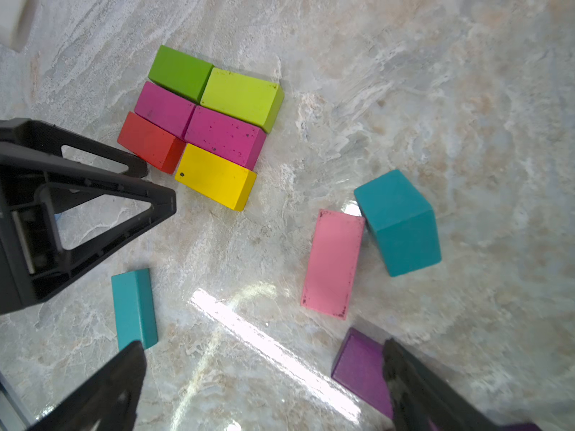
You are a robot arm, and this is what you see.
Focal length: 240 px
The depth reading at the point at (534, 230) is 145 millimetres.
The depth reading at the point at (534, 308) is 143 millimetres.
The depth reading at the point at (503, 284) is 146 millimetres.
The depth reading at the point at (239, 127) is 178 millimetres.
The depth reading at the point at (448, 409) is 66 millimetres.
